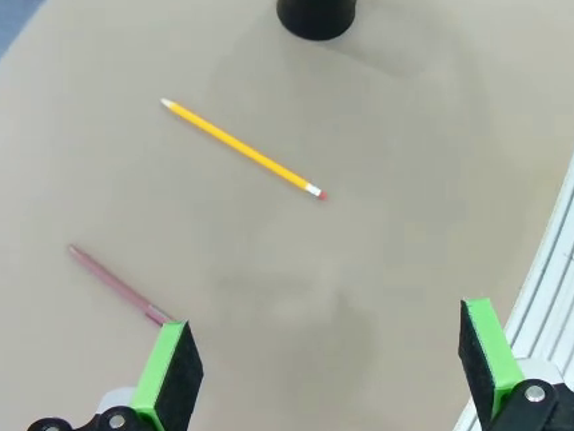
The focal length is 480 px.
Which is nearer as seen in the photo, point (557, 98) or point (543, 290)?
point (557, 98)

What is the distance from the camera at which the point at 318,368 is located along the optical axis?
0.417 metres

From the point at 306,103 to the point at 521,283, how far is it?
274 millimetres

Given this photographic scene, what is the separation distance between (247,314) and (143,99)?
0.232m

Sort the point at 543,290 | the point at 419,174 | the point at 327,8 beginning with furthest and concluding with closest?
1. the point at 543,290
2. the point at 419,174
3. the point at 327,8

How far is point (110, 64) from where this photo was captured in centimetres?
46.6

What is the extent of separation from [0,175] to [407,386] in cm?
45.4

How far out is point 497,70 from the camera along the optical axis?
46.8 centimetres

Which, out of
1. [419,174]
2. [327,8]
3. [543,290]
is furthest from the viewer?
[543,290]

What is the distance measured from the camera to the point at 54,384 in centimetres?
41.2

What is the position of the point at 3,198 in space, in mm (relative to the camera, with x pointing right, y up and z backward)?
(-294, 14, -442)

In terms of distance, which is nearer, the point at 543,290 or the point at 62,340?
the point at 62,340

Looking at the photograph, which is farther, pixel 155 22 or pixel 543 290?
pixel 543 290

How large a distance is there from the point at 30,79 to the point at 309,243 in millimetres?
348

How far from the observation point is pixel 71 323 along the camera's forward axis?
42.2cm

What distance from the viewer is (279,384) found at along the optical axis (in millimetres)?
415

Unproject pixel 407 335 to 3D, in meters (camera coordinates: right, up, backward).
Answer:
(0.108, -0.110, -0.422)

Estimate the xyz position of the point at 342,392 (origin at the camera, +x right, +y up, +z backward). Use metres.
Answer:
(0.048, -0.159, -0.413)

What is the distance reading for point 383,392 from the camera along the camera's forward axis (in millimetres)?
413

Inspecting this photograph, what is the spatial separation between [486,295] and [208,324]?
0.848ft

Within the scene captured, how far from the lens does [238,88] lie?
46.2 cm

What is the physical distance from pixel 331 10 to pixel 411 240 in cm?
22.8

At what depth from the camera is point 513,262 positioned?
433mm
